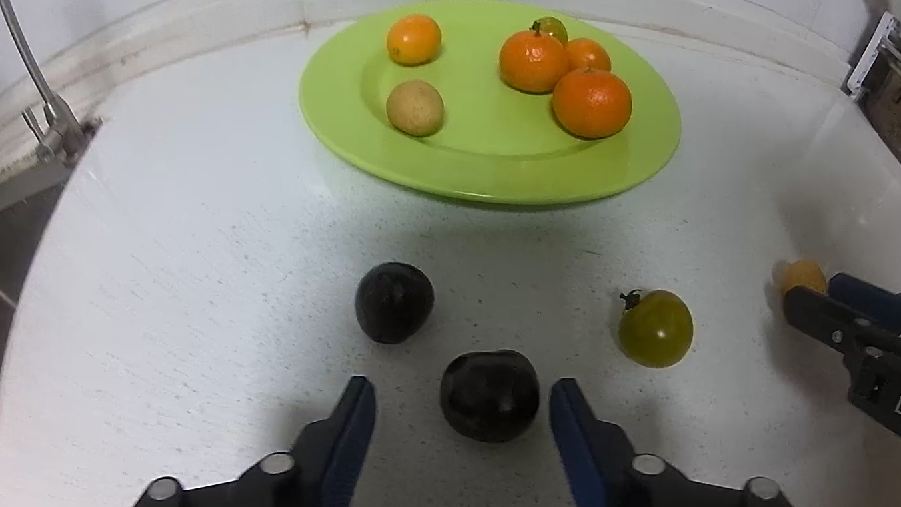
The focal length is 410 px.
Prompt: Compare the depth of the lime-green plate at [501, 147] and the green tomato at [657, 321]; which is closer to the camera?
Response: The green tomato

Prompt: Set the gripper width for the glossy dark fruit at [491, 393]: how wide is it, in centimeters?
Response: About 2.9 centimeters

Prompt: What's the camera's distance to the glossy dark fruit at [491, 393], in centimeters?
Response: About 11.0 centimeters

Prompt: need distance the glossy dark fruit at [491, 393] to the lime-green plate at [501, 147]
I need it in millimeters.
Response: About 125 millimeters

